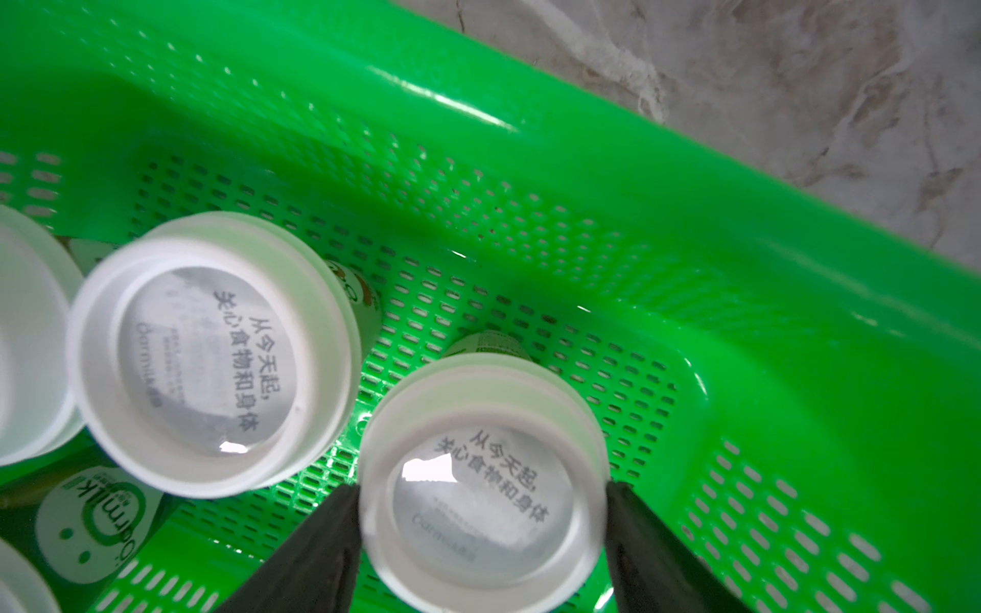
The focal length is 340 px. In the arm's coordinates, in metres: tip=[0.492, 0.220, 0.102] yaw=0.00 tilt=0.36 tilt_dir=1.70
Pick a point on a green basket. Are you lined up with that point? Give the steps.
Green basket: pixel (332, 141)
Spot straight below the gripper: (485, 500)
Offset right in the picture ≈ -0.049 m
Offset up in the picture ≈ 0.095 m
Picture right, in the arm's axes = (cos(yaw), sin(yaw)) = (cos(0.00), sin(0.00)) = (1.000, 0.000)
Picture up, in the arm's axes = (-sin(yaw), cos(yaw)) = (0.000, 1.000)
Move = offset right * picture right + offset up * picture up = -0.049 * (1.000, 0.000) + 0.095 * (0.000, 1.000) = (-0.049, 0.095) m
Target = tip + move = (0.492, 0.220) + (-0.049, 0.095) = (0.443, 0.315) m
Distance to move = sqrt((-0.049)^2 + 0.095^2) = 0.107 m
Lined up (within 0.02 m)? 0.107 >= 0.02, so no
